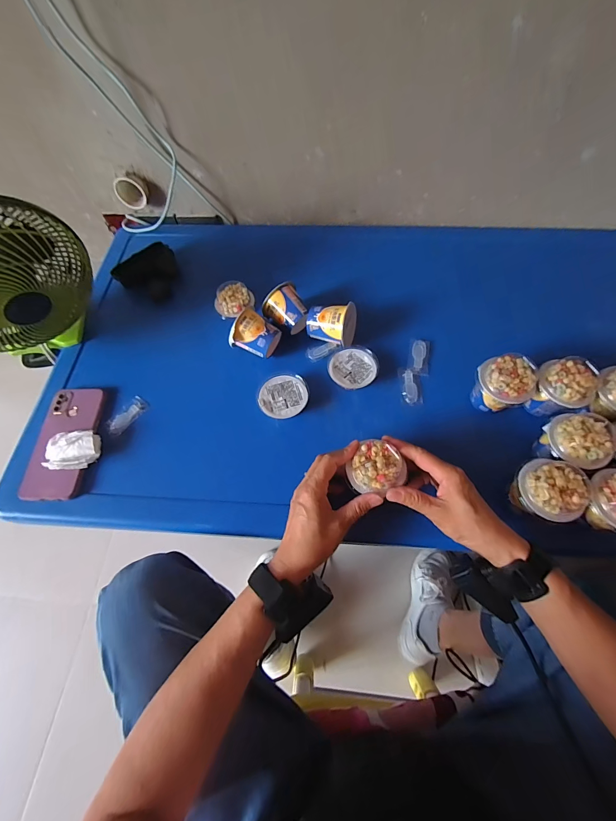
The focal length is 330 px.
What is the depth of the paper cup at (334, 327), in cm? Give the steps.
Edges: (306, 324), (356, 324)
True size across the line of sight ≈ 7.9 cm
Size in pixels = 356 - 306 = 50 px
Distance = focal length · true size / size in pixels = 330 · 7.9 / 50 = 52.1 cm
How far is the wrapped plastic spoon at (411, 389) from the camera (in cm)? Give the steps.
Edges: (407, 368), (413, 406)
True size across the line of sight ≈ 5.7 cm
Size in pixels = √((413 - 407)² + (406 - 368)²) = 38 px
Distance = focal length · true size / size in pixels = 330 · 5.7 / 38 = 49.5 cm
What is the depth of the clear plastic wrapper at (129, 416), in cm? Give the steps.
Edges: (108, 434), (145, 401)
True size across the line of sight ≈ 7.3 cm
Size in pixels = √((145 - 108)² + (434 - 401)²) = 50 px
Distance = focal length · true size / size in pixels = 330 · 7.3 / 50 = 48.2 cm
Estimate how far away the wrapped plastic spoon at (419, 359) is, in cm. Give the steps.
Edges: (421, 339), (417, 375)
True size across the line of sight ≈ 5.6 cm
Size in pixels = √((421 - 417)² + (375 - 339)²) = 36 px
Distance = focal length · true size / size in pixels = 330 · 5.6 / 36 = 51.3 cm
